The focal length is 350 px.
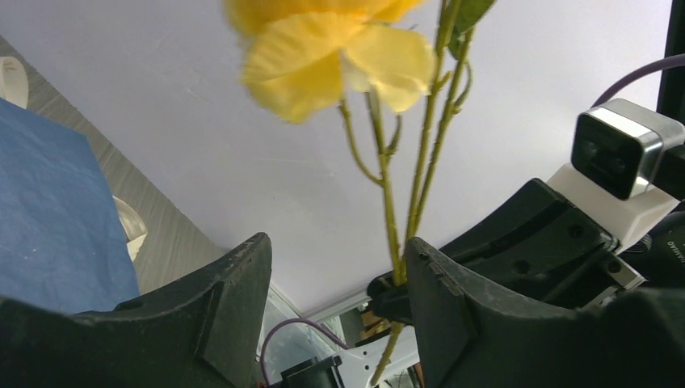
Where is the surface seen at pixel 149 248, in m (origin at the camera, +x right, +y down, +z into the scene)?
(-0.260, 0.070, 0.468)

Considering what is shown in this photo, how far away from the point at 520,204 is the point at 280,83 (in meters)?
0.169

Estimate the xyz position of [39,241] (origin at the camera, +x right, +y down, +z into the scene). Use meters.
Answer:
(-0.262, 0.039, 0.299)

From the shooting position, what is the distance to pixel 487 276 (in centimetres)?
18.8

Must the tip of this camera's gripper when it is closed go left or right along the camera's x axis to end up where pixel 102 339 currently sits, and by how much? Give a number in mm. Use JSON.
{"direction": "left", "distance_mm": 31}

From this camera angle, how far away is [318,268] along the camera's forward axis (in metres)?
0.792

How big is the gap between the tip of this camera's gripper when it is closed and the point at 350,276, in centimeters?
70.6

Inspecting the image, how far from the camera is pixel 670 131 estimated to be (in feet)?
0.547

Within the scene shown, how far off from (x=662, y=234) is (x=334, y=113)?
0.450 metres

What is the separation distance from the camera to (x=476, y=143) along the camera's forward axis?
66.4 cm

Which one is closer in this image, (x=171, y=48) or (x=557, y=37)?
(x=171, y=48)

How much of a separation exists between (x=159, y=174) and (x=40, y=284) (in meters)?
0.290

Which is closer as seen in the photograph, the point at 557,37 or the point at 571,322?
the point at 571,322

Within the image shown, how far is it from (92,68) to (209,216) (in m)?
0.284

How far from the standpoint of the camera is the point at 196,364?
0.073 m

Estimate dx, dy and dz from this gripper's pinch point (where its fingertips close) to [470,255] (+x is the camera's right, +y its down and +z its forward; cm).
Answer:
(7.6, 1.6, 5.1)

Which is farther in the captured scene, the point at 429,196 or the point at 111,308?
the point at 429,196

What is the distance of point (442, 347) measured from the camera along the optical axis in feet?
0.297

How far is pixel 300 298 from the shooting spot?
33.03 inches

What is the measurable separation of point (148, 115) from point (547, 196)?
0.515m

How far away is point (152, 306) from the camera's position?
2.68 inches

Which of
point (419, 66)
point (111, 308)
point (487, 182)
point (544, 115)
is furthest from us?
point (487, 182)

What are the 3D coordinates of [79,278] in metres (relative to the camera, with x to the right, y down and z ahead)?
(-0.244, 0.076, 0.320)

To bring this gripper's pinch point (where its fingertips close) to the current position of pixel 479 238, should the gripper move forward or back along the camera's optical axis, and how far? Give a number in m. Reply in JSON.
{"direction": "forward", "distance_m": 0.056}

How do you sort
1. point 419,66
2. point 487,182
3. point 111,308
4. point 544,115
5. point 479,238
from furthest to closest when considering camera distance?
point 487,182
point 544,115
point 111,308
point 479,238
point 419,66

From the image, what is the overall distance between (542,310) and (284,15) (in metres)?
0.095

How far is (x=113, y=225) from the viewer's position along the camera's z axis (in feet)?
1.242
